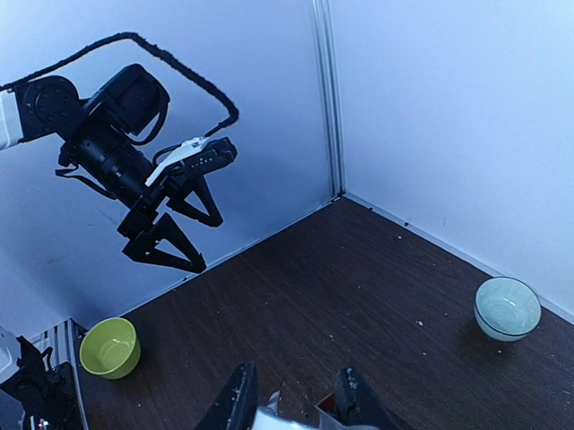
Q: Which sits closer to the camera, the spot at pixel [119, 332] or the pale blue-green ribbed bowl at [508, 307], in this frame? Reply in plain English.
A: The nearer to the camera, of the spot at pixel [119, 332] and the pale blue-green ribbed bowl at [508, 307], is the pale blue-green ribbed bowl at [508, 307].
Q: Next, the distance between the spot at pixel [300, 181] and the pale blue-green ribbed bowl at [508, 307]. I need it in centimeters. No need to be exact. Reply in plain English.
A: The pale blue-green ribbed bowl at [508, 307] lies at a distance from the spot at pixel [300, 181] of about 53 cm.
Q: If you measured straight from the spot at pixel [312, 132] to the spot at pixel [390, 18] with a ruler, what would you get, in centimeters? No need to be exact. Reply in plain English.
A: The spot at pixel [390, 18] lies at a distance from the spot at pixel [312, 132] of about 32 cm.
